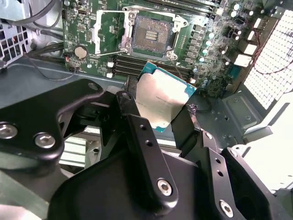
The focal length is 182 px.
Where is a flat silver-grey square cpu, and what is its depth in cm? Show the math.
Pixel: (162, 96)
Endpoints: (137, 86), (179, 110)
Span in pixels = sqrt((179 - 137)**2 + (110 - 86)**2) = 48 px
Physical span ~ 4.0 cm
Distance from the camera = focal length * physical span / span in pixels = 182 * 4.0 / 48 = 15.2 cm
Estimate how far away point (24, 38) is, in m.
0.297
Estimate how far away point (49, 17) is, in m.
0.295
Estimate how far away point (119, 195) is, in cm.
6.2
